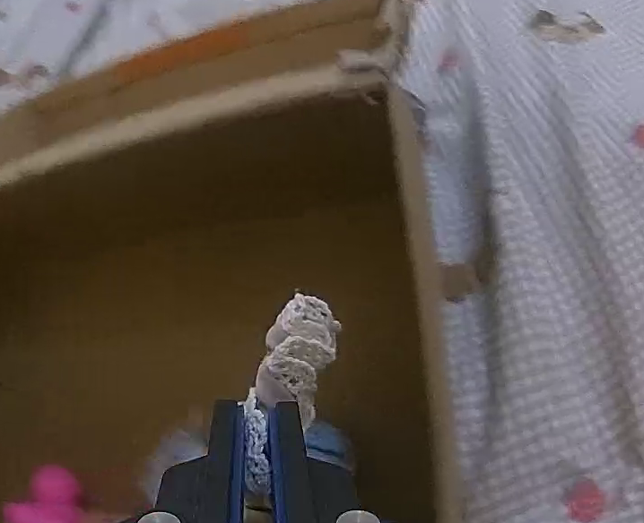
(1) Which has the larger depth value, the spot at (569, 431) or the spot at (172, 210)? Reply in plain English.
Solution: My answer is the spot at (172, 210).
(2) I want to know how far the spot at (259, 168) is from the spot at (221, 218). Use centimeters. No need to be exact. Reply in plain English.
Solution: 7cm
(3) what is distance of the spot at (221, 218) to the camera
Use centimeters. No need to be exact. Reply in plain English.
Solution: Looks like 29cm.
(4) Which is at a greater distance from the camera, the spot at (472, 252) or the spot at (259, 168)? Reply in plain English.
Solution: It would be the spot at (472, 252).
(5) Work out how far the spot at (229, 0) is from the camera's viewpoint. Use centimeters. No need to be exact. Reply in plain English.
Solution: Around 56cm.
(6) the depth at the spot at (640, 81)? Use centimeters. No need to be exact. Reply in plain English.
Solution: Roughly 31cm.
